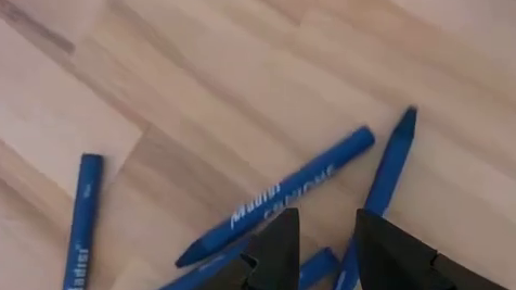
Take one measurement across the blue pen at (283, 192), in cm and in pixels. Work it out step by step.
Real span ~ 8.8 cm
Endpoints: (175, 264), (372, 134)
Span in the image = sqrt((372 - 175)**2 + (264 - 134)**2) = 236 px
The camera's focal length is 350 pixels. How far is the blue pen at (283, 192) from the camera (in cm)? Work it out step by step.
Depth = focal length * real span / span in the image = 350 * 8.8 / 236 = 13.1 cm
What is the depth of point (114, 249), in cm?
14.2
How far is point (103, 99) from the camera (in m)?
0.150
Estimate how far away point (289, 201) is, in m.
0.130
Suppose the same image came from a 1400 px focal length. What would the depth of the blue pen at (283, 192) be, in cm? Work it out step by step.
Depth = focal length * real span / span in the image = 1400 * 8.8 / 236 = 52.2 cm
